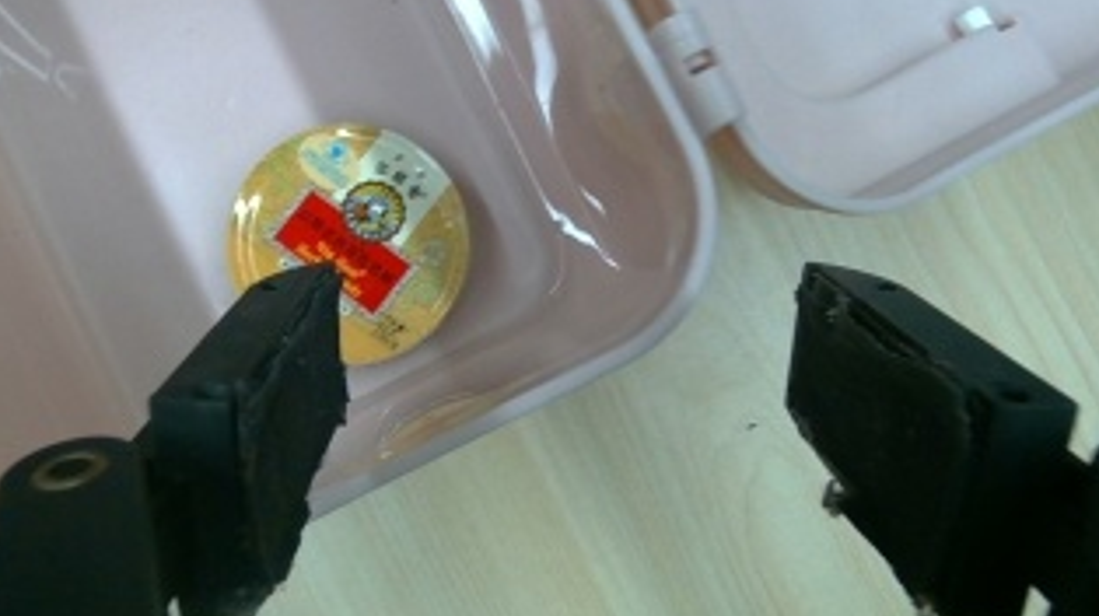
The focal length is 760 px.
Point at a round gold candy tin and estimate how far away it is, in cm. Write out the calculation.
Pixel: (348, 204)
Opposite edges: (257, 169), (454, 302)
Apparent size = √((454 - 257)² + (302 - 169)²) = 238 px
Physical size ≈ 6.8 cm
Distance from the camera = focal length × physical size / apparent size = 760 × 6.8 / 238 = 21.7 cm
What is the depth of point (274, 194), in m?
0.218
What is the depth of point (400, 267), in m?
0.219
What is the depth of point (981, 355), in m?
0.074
